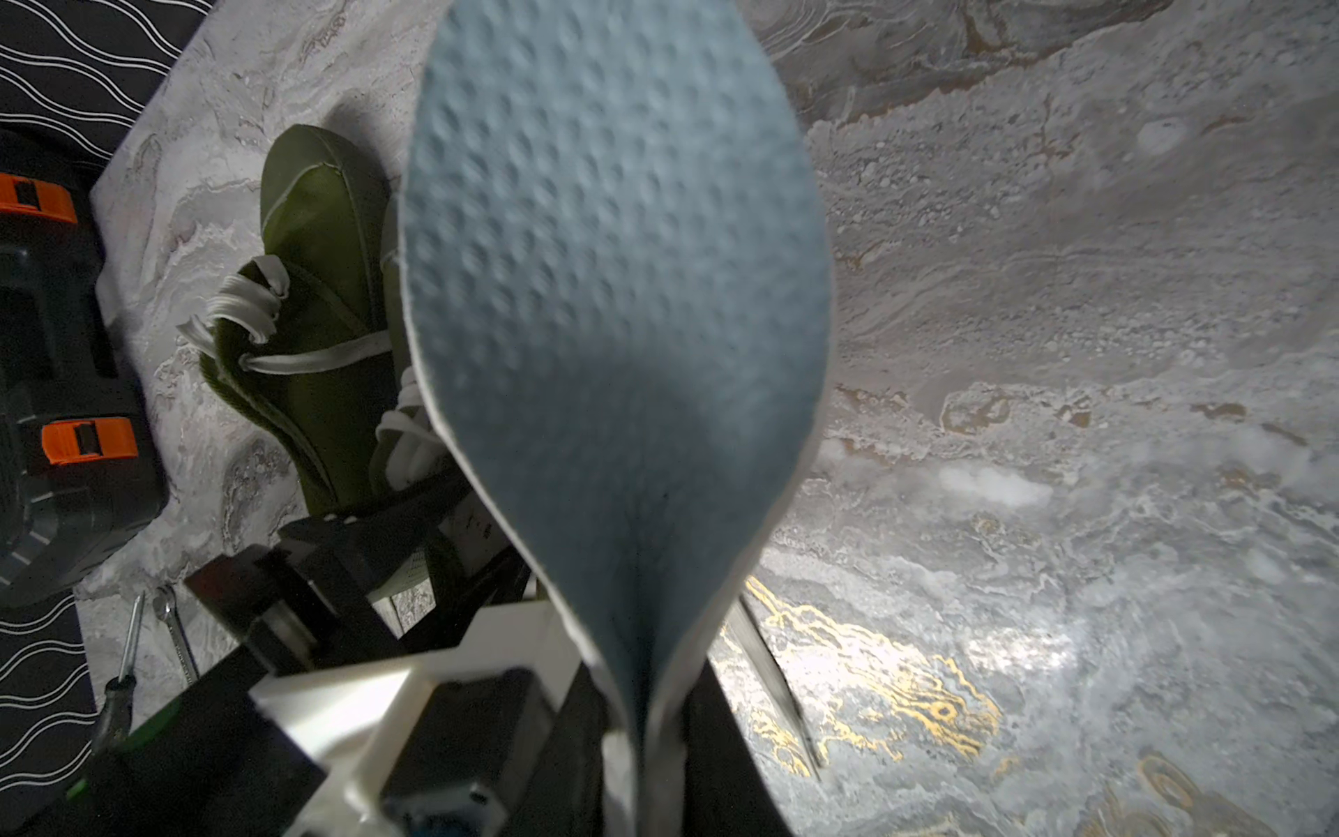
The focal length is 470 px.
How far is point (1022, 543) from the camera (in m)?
0.168
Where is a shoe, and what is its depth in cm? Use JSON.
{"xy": [290, 338], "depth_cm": 22.8}
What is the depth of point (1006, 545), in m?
0.169
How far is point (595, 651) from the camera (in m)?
0.076
